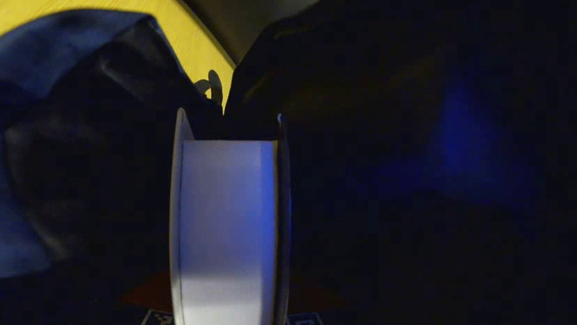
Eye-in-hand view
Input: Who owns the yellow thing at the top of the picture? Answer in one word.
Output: Unknown
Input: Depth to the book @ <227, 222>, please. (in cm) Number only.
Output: 5.9
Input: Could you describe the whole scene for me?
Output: It's a very dim view, with what looks like a thick book standing edge-on in the lower middle, its pale pages between two thin covers. Large dark shapes fill both sides, with bluish light on parts of them. A bright yellow surface shows at the upper left.
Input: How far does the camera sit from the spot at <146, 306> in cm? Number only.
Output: 5.4
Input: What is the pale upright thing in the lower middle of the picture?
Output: What looks like a thick book, edge-on
